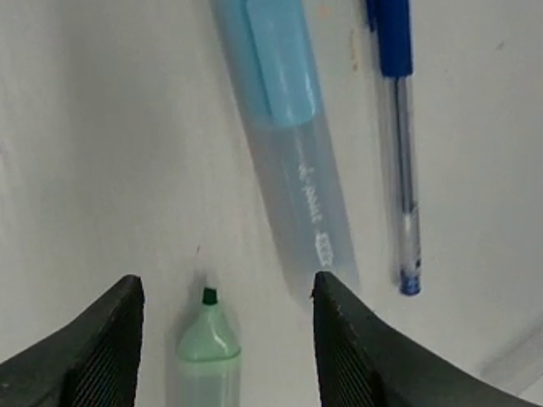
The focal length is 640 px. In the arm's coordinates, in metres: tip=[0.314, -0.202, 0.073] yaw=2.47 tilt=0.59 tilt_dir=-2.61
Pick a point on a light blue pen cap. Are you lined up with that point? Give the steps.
Light blue pen cap: at (259, 4)
Where the gripper would land: (178, 200)
Error right in the picture ≈ 0.023 m
Error up in the picture ≈ 0.063 m
Picture right, in the arm's axes = (cos(yaw), sin(yaw)) = (cos(2.47), sin(2.47)) = (-0.783, 0.622)
Picture up, in the arm's axes = (-sin(yaw), cos(yaw)) = (-0.622, -0.783)
Move = error right × picture right + error up × picture up = 0.023 × (-0.783, 0.622) + 0.063 × (-0.622, -0.783) = (-0.057, -0.035) m
Goal = tip + move = (0.314, -0.202) + (-0.057, -0.035) = (0.257, -0.237) m
Length of the move = √((-0.057)² + (-0.035)²) = 0.067 m
Lined up (within 0.02 m)? 0.067 ≥ 0.02, so no
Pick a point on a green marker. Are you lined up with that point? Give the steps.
Green marker: at (209, 349)
Where the gripper would land: (178, 200)
Error right in the picture ≈ 0.009 m
Error up in the picture ≈ -0.058 m
Picture right, in the arm's axes = (cos(yaw), sin(yaw)) = (cos(2.47), sin(2.47)) = (-0.783, 0.622)
Picture up, in the arm's axes = (-sin(yaw), cos(yaw)) = (-0.622, -0.783)
Move = error right × picture right + error up × picture up = 0.009 × (-0.783, 0.622) + (-0.058) × (-0.622, -0.783) = (0.029, 0.051) m
Goal = tip + move = (0.314, -0.202) + (0.029, 0.051) = (0.343, -0.151) m
Length of the move = √(0.029² + 0.051²) = 0.059 m
Lined up (within 0.02 m)? 0.059 ≥ 0.02, so no
